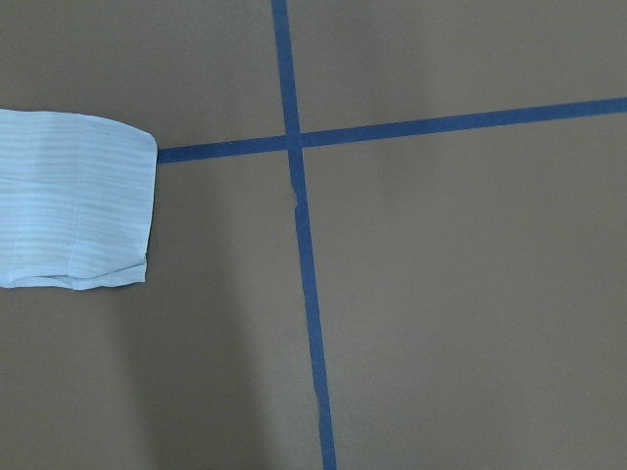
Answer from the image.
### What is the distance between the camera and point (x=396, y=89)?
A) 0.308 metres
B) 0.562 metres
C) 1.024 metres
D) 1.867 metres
A) 0.308 metres

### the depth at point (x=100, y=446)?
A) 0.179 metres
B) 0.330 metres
B) 0.330 metres

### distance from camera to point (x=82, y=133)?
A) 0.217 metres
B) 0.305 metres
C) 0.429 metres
B) 0.305 metres

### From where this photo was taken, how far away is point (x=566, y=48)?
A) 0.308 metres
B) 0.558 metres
A) 0.308 metres

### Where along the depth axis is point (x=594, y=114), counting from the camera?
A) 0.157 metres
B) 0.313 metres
B) 0.313 metres

